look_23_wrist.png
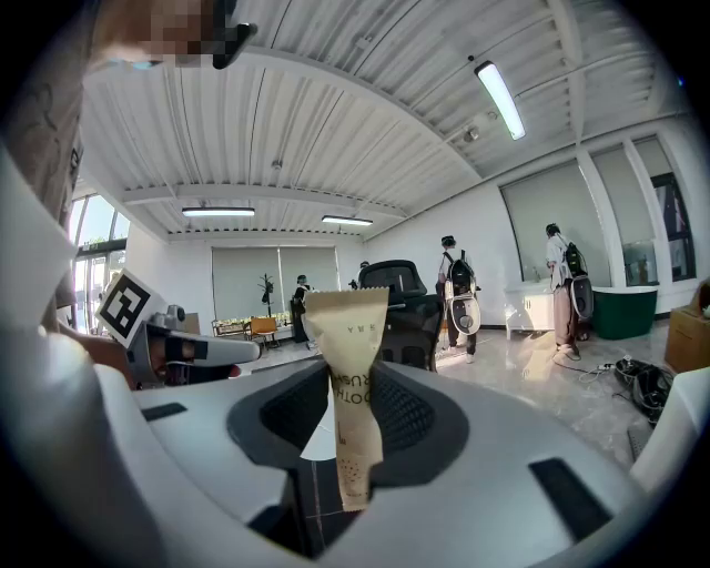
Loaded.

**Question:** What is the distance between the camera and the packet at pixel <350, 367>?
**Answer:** It's roughly 9 cm from the lens.

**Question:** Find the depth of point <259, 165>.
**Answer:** Roughly 185 cm.

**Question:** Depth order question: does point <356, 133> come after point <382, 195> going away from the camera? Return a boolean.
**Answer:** False

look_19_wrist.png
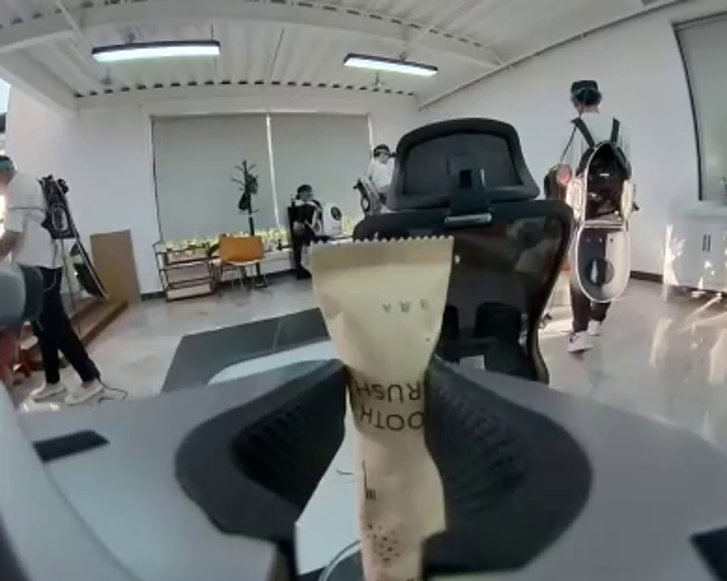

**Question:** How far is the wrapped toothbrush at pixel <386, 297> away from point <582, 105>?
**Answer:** About 206 cm, straight-line.

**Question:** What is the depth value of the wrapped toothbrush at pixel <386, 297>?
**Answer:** Its depth is about 9 cm.

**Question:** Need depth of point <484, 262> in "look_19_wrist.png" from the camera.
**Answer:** It's about 59 cm away.

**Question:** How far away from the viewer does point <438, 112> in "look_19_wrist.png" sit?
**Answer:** Depth: 407 cm.

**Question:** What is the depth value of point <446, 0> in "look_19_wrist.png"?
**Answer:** Maybe 168 cm.

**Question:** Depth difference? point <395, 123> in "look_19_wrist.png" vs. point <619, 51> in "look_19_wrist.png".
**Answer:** The gap is 261 cm.

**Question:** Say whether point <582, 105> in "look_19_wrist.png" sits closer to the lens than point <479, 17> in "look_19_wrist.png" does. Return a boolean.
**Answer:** True

